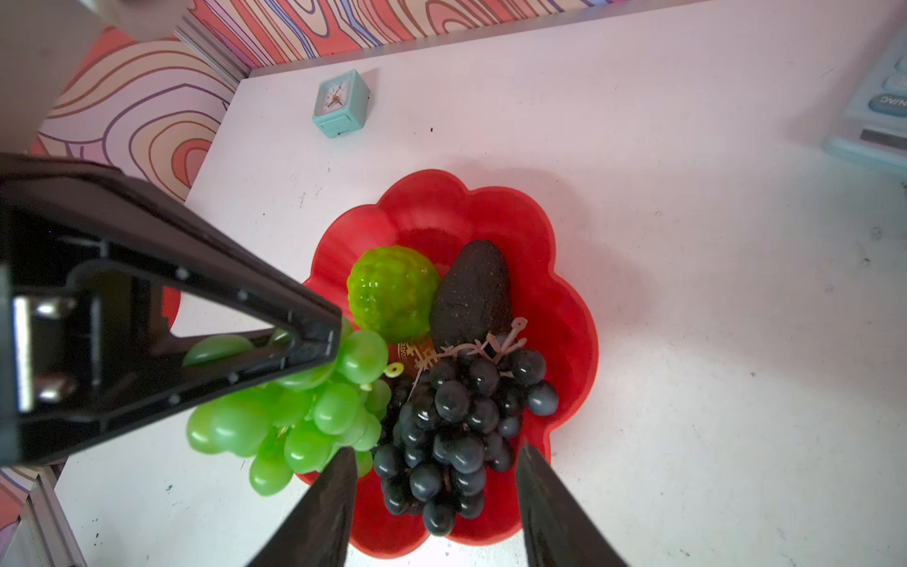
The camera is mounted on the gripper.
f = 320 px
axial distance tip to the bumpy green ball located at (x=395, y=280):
153 millimetres
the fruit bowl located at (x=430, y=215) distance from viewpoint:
286 millimetres
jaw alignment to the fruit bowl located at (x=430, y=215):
11 millimetres left, 11 millimetres up
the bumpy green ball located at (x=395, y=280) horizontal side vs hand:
Left
